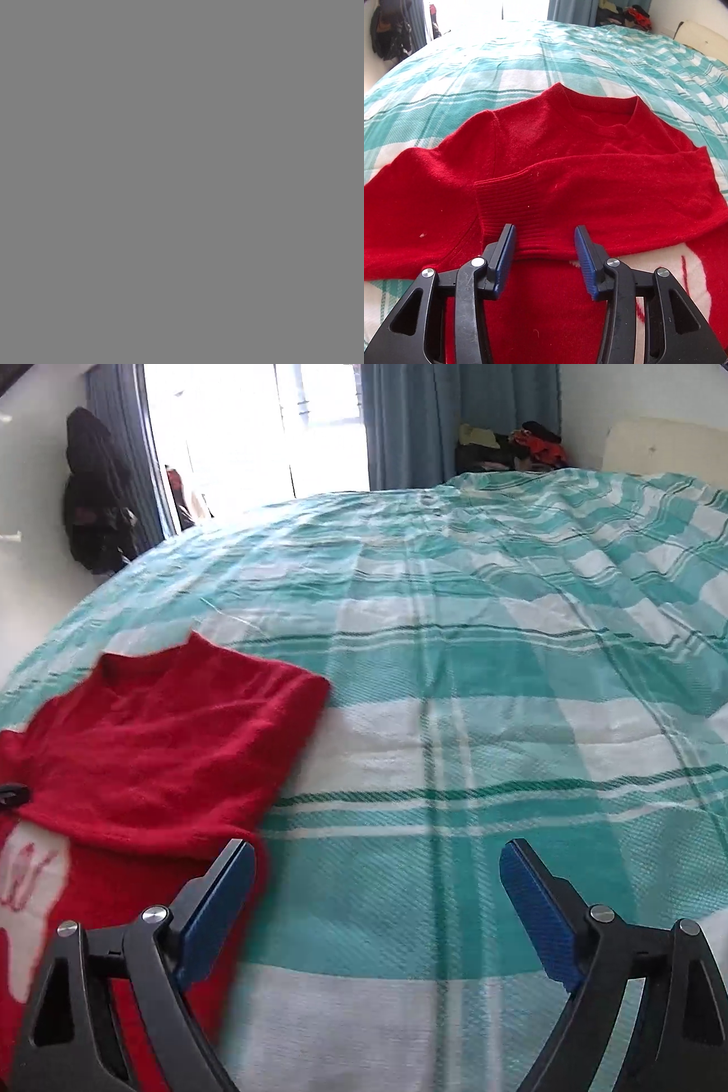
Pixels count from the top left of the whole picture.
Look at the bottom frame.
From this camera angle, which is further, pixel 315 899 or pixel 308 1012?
pixel 315 899

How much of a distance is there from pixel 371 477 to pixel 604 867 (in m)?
2.28

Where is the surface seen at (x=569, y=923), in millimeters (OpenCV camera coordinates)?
(48, 45, 60)

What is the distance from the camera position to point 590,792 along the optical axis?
161mm

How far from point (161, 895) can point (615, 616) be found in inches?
18.23

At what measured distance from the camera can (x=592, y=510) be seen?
1.857 ft

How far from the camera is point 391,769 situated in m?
0.19

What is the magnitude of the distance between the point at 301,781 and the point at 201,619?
0.29 m

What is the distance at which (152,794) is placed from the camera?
186 millimetres

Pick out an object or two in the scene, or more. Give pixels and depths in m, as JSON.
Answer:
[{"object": "sweater", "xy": [164, 745], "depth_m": 0.223}]

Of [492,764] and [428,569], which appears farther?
[428,569]

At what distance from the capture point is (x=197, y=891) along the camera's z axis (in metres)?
0.07

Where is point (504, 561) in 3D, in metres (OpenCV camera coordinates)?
(0.195, -0.239, 0.420)

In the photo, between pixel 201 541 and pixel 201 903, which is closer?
pixel 201 903

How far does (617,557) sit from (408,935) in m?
0.64

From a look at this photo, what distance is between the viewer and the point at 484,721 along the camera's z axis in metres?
0.21

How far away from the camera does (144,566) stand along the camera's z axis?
0.76 m

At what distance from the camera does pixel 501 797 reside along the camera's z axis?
169 mm
